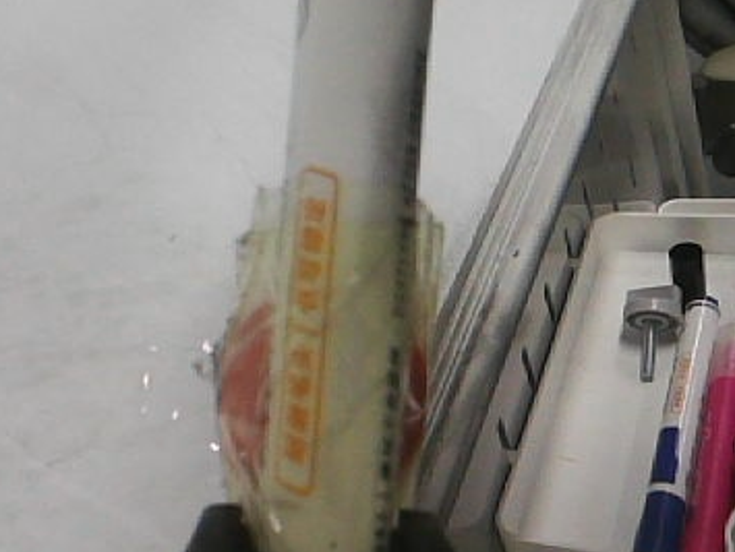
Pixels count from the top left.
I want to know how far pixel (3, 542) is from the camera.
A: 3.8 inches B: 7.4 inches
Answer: B
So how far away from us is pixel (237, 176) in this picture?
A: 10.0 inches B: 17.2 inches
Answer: A
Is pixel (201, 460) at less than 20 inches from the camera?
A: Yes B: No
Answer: A
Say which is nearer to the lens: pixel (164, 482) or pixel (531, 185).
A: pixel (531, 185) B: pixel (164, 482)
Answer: B
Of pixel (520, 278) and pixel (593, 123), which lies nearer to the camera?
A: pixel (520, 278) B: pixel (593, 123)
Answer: A
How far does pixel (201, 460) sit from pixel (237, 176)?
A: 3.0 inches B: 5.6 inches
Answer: A
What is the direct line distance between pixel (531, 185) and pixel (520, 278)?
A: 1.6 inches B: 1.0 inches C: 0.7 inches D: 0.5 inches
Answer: A
